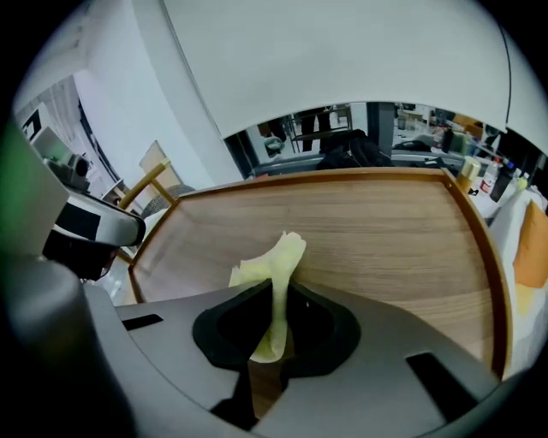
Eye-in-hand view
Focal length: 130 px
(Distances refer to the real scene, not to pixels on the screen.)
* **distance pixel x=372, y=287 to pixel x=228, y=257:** 153 millimetres.
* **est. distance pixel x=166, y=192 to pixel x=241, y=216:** 345 millimetres.
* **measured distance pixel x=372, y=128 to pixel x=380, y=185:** 693 millimetres.
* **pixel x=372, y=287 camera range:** 80 millimetres.
